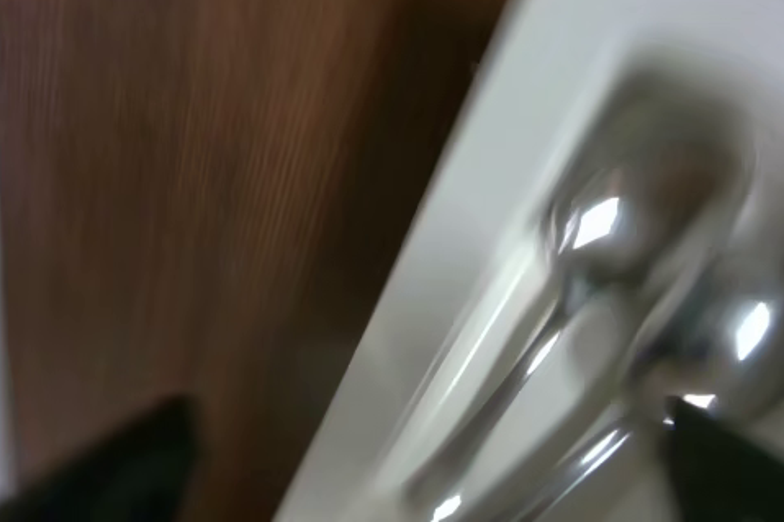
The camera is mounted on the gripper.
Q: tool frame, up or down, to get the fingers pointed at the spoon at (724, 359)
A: down
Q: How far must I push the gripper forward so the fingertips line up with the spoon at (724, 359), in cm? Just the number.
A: 5.4
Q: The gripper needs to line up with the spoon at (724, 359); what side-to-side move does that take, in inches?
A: 3.5 right
